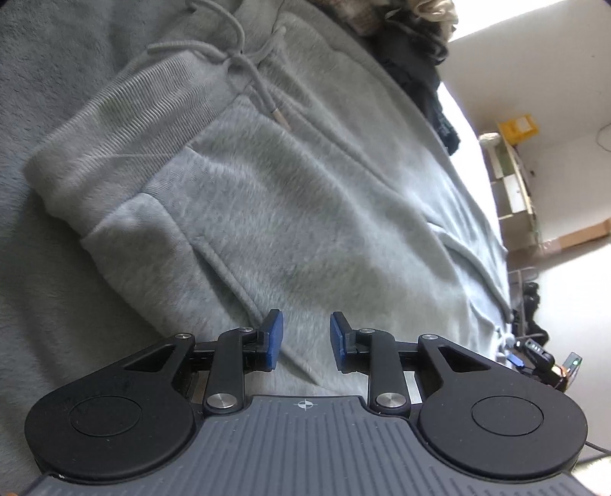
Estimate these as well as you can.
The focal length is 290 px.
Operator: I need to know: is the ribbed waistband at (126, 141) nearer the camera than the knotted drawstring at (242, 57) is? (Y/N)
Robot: Y.
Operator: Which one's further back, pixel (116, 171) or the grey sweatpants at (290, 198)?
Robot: The grey sweatpants at (290, 198) sits farther back.
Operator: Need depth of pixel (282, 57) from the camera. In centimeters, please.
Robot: About 20.4 cm from the camera.
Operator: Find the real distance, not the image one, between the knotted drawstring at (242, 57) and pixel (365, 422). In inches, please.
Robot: Estimated: 8.1 in.
